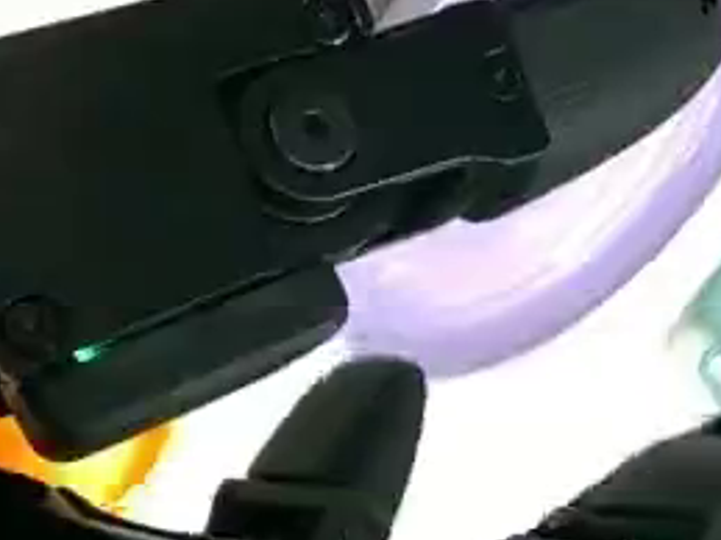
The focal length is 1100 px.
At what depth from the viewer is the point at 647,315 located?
51.1cm

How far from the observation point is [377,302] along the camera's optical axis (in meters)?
0.34

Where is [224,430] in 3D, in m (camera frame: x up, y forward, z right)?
(-0.050, 0.348, -0.042)

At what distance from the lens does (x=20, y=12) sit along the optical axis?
0.23 meters

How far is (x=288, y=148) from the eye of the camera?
0.08 m

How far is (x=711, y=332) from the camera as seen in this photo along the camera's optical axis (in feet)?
1.77

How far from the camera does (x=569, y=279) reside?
391 mm

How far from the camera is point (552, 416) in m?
0.51

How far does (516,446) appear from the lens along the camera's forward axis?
503mm

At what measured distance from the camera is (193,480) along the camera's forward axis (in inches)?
13.99
